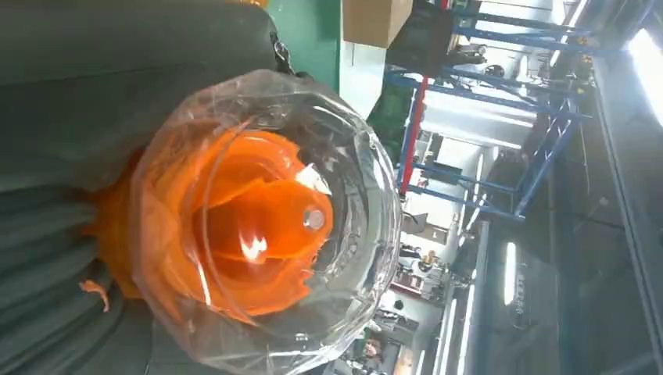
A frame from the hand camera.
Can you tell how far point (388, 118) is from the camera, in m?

2.612 m

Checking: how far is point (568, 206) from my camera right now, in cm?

284.6 cm

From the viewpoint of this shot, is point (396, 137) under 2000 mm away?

no

